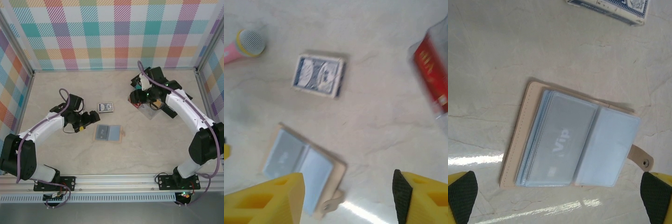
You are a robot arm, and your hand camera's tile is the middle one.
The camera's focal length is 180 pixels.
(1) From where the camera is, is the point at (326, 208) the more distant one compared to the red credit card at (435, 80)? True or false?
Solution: True
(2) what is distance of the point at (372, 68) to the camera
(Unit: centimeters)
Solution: 28.9 cm
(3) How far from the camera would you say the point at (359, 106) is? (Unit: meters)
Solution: 0.293 m
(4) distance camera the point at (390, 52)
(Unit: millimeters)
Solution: 278 mm
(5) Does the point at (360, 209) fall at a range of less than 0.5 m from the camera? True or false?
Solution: True
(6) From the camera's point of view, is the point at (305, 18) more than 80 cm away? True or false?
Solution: False
